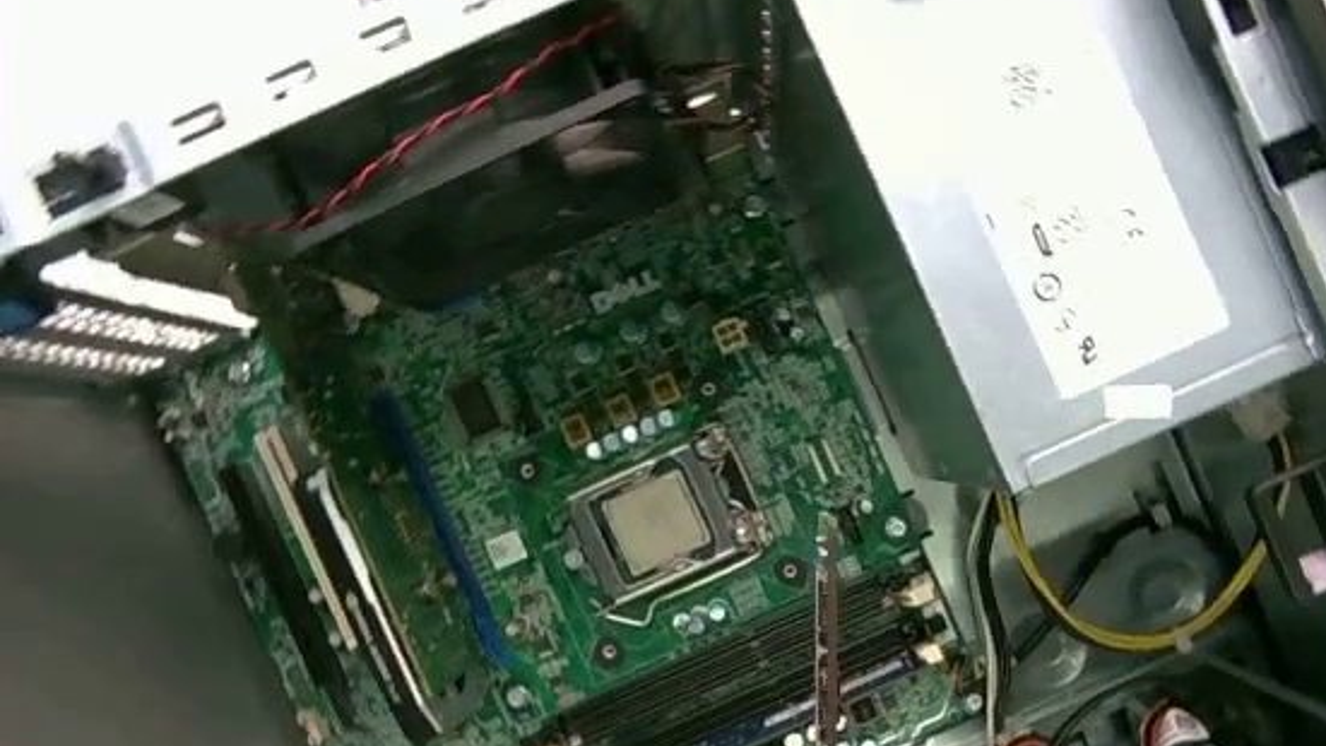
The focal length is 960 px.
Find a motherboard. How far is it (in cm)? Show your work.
Location: (521, 516)
Opposite edges: (266, 648), (861, 406)
Span in pixels = √((861 − 266)² + (648 − 406)²) = 642 px
Actual span ≈ 24.3 cm
Depth = focal length × actual span ÷ span in pixels = 960 × 24.3 ÷ 642 = 36.3 cm
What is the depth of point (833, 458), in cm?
36.0
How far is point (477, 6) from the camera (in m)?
0.20
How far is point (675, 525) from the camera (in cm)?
35.4
